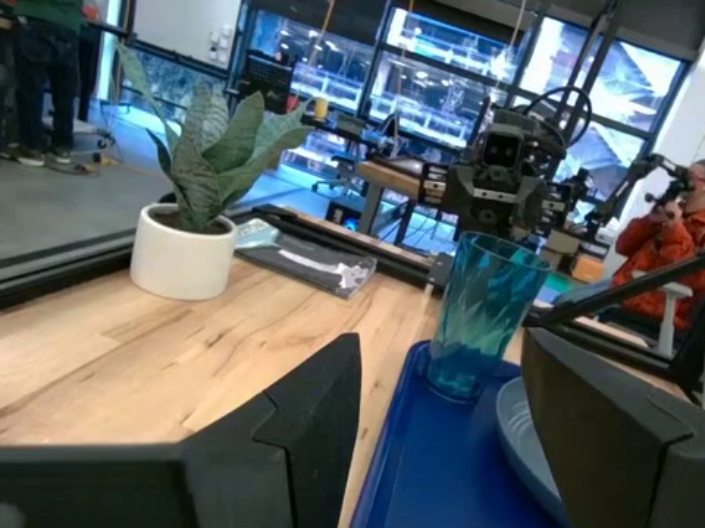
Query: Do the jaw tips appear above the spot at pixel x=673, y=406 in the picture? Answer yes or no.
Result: yes
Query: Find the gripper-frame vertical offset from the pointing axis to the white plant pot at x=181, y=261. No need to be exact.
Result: 0.10m down
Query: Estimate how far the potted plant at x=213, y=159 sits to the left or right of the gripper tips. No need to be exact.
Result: 0.19m to the left
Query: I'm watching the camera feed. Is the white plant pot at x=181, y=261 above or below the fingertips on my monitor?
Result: above
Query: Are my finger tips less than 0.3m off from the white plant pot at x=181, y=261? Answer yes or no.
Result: no
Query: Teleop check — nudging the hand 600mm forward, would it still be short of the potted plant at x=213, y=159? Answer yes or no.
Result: no
